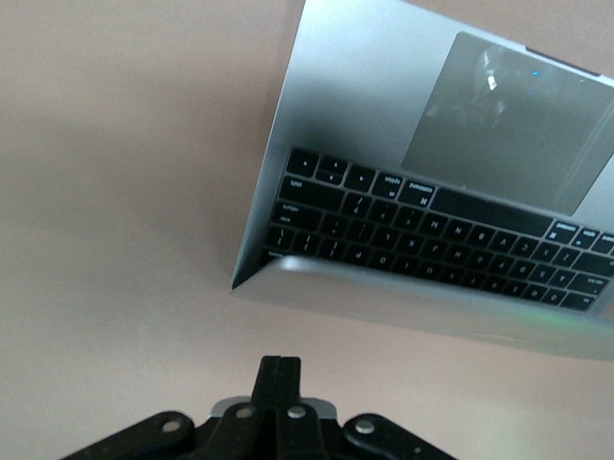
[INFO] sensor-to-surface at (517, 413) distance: 406 mm.
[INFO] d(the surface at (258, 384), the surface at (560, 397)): 385 mm.
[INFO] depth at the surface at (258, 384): 139 mm.
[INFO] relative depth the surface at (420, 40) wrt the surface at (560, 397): -174 mm.
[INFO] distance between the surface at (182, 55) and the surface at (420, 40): 131 mm.
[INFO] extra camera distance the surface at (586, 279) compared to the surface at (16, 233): 52 mm.
